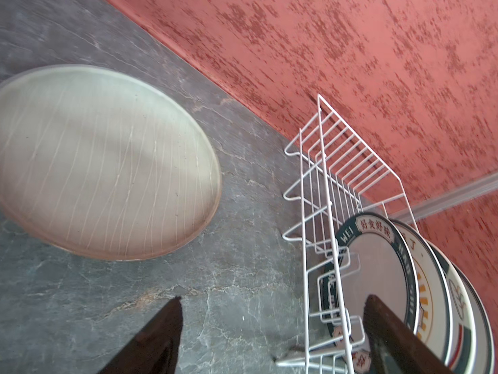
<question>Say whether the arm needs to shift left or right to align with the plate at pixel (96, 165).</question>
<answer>Left, that's it.</answer>
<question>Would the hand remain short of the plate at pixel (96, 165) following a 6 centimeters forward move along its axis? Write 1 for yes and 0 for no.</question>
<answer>1</answer>
